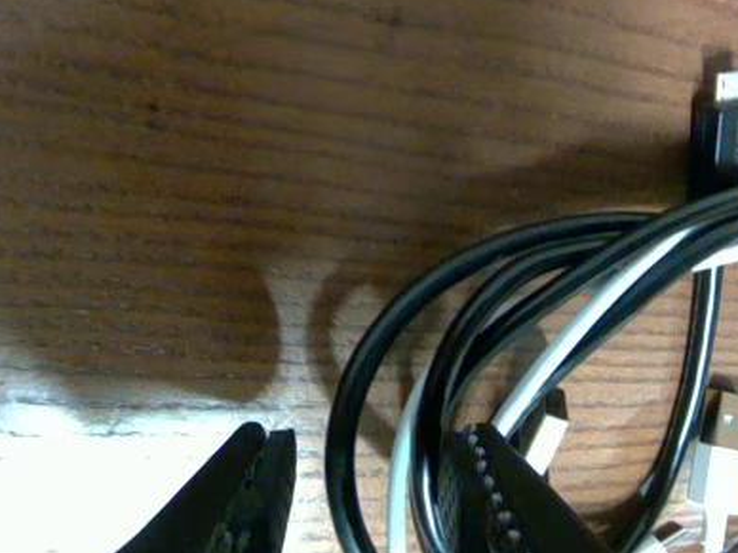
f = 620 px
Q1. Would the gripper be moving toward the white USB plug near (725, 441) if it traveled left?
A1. no

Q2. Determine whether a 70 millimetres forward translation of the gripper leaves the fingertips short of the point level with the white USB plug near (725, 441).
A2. no

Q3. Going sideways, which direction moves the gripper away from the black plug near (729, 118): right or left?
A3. left

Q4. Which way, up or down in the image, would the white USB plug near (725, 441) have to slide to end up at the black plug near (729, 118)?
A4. up

